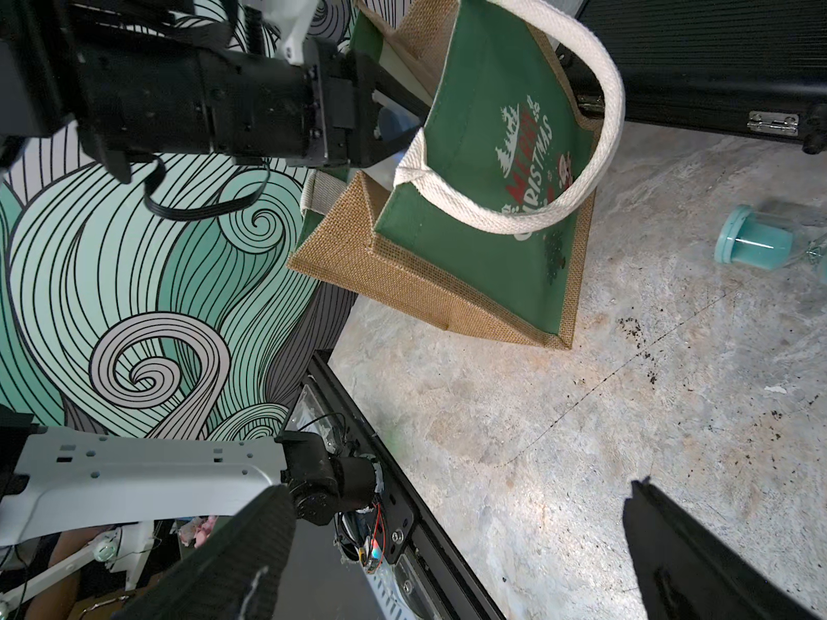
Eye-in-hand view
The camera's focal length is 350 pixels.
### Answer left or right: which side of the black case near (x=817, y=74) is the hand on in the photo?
Left

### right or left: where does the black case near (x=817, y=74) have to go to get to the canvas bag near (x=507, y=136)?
Left

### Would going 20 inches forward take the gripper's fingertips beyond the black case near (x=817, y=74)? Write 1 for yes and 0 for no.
1

